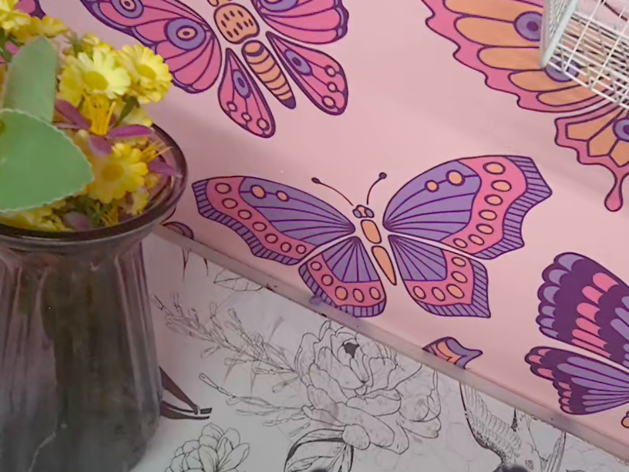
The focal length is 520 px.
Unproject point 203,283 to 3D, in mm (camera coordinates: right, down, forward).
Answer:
(-96, 39, 510)

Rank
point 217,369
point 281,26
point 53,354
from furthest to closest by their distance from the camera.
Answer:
point 217,369 > point 281,26 > point 53,354

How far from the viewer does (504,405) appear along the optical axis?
19.00 inches

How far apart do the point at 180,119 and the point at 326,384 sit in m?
0.259

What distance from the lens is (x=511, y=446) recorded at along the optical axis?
0.453 metres

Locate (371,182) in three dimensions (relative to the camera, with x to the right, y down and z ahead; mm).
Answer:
(53, -46, 462)

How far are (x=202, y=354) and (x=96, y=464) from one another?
120 mm

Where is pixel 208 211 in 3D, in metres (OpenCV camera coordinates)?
(-0.099, -0.025, 0.550)

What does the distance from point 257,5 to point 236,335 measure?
25.7 centimetres

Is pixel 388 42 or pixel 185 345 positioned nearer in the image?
pixel 388 42

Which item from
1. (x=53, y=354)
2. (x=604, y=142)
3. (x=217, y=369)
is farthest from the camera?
(x=217, y=369)

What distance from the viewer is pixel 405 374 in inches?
19.10

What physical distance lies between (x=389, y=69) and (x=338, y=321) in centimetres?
24.1

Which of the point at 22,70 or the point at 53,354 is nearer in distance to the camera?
the point at 22,70

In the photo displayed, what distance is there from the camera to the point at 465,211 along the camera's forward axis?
0.442 m

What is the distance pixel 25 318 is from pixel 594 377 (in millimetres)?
463

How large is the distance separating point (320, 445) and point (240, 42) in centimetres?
30.9

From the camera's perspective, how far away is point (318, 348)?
0.485 metres

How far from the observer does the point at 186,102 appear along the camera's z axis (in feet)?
1.621

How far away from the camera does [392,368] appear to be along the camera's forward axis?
1.600 ft

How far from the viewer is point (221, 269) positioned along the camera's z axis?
0.527m

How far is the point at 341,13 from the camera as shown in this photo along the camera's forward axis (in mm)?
396

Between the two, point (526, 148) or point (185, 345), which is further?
point (185, 345)
